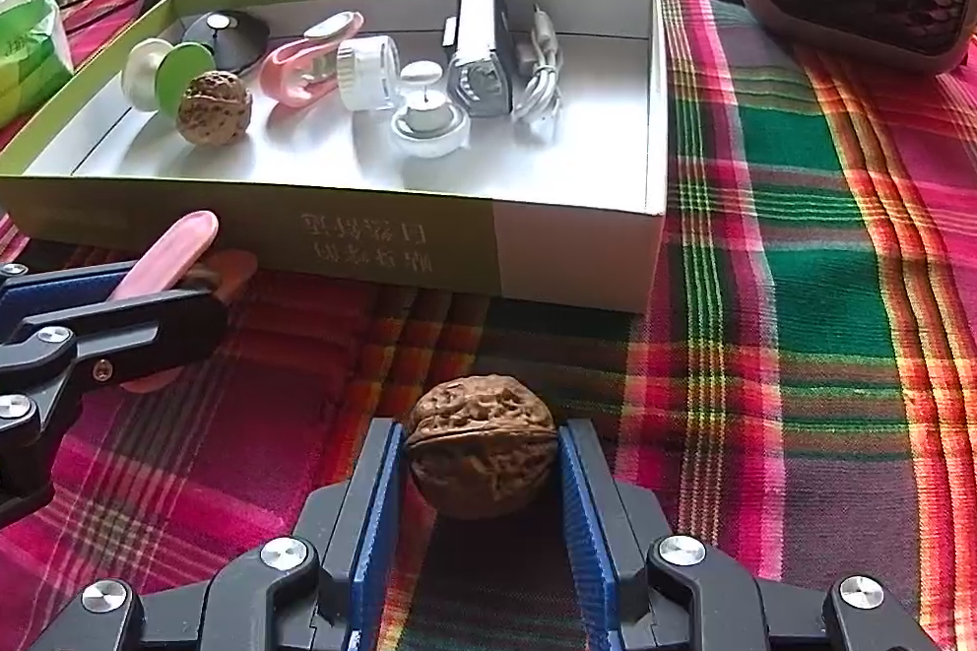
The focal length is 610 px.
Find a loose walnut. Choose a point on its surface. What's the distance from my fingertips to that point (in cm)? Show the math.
Where the fingertips would meet: at (479, 451), depth ≈ 12.9 cm
Loose walnut: at (482, 446), depth ≈ 10.8 cm
Forward = object depth − fingertip depth = 10.8 − 12.9 = -2.1 cm
Right of the fingertips ≈ 0.0 cm
Down from the fingertips ≈ -0.7 cm
Total distance = √(forward² + right² + down²) = √((-2.1)² + 0.0² + (-0.7)²) = 2.2 cm
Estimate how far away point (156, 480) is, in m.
0.133
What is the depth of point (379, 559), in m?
0.084
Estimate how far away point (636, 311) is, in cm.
14.9
